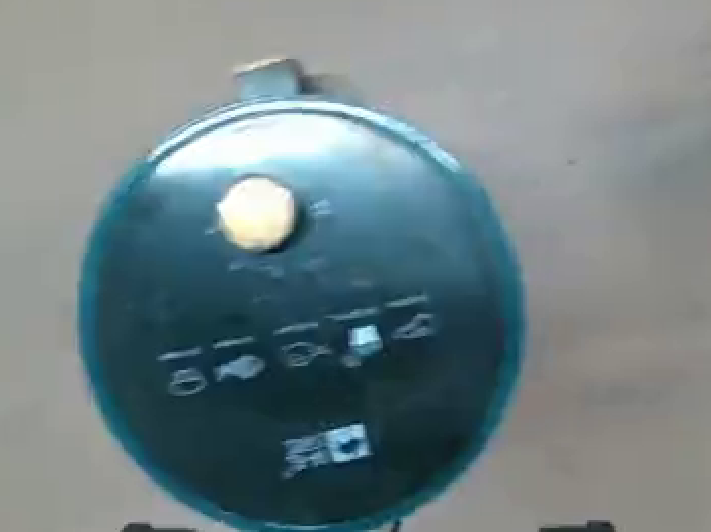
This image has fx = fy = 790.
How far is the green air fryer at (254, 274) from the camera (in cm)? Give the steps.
True size ≈ 20.9 cm
Opposite edges: (134, 168), (469, 465)
Size in pixels = √((469 − 134)² + (465 − 168)²) = 448 px
Distance from the camera = focal length × true size ÷ size in pixels = 790 × 20.9 ÷ 448 = 36.9 cm
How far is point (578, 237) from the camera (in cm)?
61.3
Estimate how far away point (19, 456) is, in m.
0.647
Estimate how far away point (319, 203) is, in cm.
35.7
